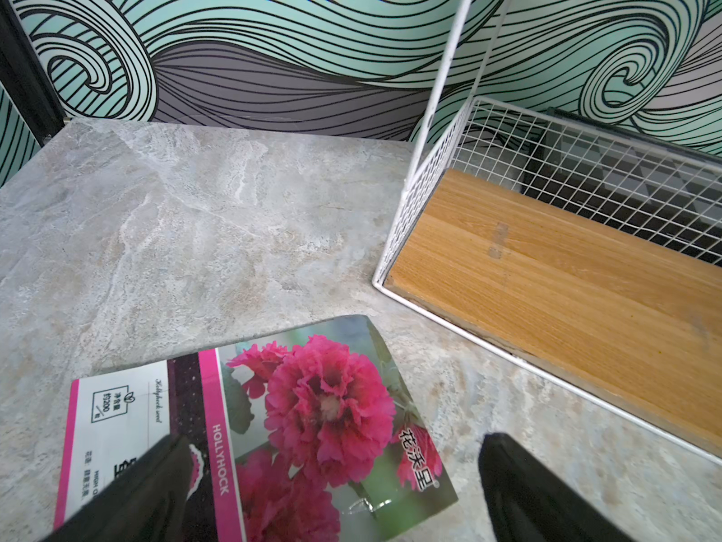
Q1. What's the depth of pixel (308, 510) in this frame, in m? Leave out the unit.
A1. 0.139

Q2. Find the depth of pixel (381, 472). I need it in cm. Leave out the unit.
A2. 15.6

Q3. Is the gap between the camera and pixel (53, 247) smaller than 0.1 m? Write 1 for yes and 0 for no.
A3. 0

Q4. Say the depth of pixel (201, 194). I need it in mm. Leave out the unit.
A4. 274

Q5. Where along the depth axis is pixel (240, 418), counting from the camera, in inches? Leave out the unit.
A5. 6.2

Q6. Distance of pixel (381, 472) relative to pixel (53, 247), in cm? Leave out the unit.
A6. 27.4

